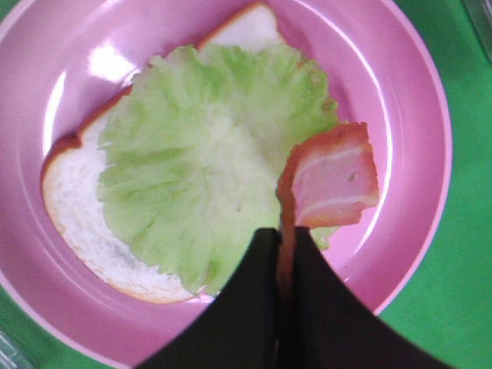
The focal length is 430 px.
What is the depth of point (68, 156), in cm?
18.2
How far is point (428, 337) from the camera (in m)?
0.269
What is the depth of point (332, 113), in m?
0.196
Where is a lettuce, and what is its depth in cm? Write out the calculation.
Position in the image: (206, 155)
Endpoints: (137, 256), (273, 46)
Span in pixels = sqrt((273 - 137)^2 + (256 - 46)^2) = 250 px
Real span ≈ 11.1 cm
Distance from the camera = focal length * real span / span in pixels = 430 * 11.1 / 250 = 19.1 cm
